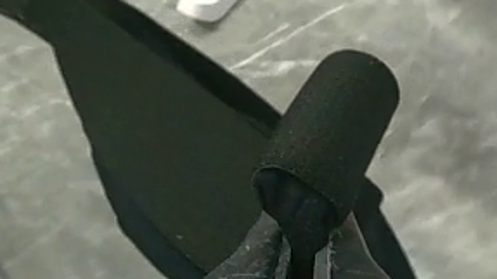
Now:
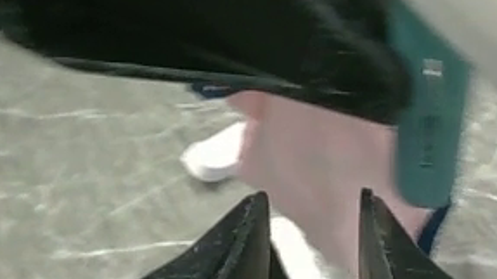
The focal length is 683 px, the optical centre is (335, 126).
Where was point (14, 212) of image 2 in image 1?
[50, 114]
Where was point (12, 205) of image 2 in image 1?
[47, 110]
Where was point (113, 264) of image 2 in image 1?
hidden
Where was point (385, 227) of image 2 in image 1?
on the gripper
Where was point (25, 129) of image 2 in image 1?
[35, 56]
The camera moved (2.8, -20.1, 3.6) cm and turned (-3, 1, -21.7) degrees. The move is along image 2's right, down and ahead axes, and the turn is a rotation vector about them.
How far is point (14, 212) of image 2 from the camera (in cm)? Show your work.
Same point in image 1: (50, 114)
Lens distortion: small
Without the rotation = (50, 114) rotated by (3, -1, 21.7) degrees = (66, -30)
Parallax in y = -30 − 212 = -242 px
Pixels from centre = -30 − 126 = -156 px
Depth = (focal length × move down − pixels from centre × move ahead) / parallax = (683 × (-20.1) − (-156) × 3.6) / (-242) = (-13728.3 − (-561.6)) / (-242) = -13166.7 / (-242) = 54.4 cm
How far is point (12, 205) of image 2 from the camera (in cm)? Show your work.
Same point in image 1: (47, 110)
Lens distortion: small
Without the rotation = (47, 110) rotated by (3, -1, 21.7) degrees = (65, -35)
Parallax in y = -35 − 205 = -240 px
Pixels from centre = -35 − 126 = -161 px
Depth = (focal length × move down − pixels from centre × move ahead) / parallax = (683 × (-20.1) − (-161) × 3.6) / (-240) = (-13728.3 − (-579.6)) / (-240) = -13148.7 / (-240) = 54.8 cm
